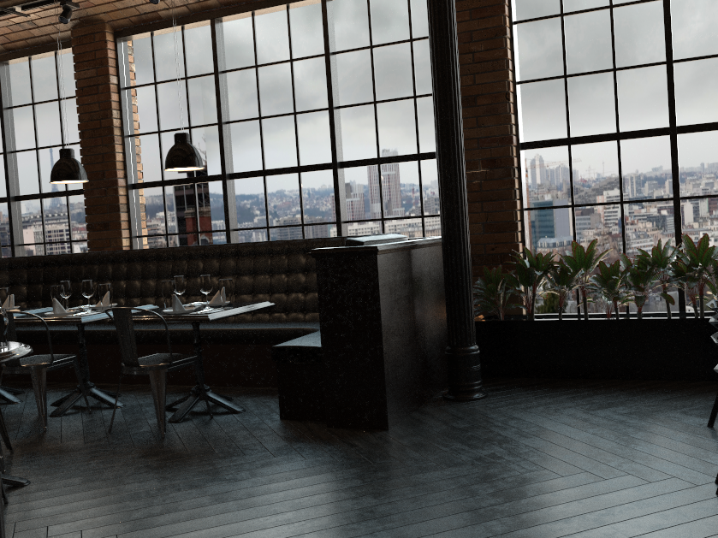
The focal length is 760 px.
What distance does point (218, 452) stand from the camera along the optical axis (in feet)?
14.8

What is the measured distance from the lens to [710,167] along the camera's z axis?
585cm

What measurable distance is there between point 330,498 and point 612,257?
11.8ft

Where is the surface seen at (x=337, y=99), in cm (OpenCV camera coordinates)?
(-20, -159, 709)

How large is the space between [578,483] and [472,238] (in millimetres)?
3147

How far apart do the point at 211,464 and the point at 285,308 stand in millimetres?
2536

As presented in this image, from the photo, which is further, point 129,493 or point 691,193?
point 691,193

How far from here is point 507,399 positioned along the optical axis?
531cm

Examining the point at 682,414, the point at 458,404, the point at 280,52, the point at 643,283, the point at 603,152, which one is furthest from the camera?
the point at 280,52

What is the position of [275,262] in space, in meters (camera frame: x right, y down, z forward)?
(-0.75, -0.06, 6.81)

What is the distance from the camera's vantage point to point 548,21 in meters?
6.26

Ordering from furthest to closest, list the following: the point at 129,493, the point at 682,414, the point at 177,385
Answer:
the point at 177,385 → the point at 682,414 → the point at 129,493

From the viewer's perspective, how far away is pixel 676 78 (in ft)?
19.4

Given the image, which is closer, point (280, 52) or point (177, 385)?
point (177, 385)

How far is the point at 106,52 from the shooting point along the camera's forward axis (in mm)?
7879

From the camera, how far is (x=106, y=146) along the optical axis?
7.97m

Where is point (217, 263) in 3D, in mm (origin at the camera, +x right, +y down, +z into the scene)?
(-1309, -48, 7064)

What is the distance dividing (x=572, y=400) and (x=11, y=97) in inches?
280

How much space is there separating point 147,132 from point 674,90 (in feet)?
16.9

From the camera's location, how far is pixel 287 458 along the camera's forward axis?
14.1ft

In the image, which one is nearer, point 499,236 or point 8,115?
point 499,236

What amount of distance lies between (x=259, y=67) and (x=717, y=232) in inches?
173

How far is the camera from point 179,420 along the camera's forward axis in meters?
5.33
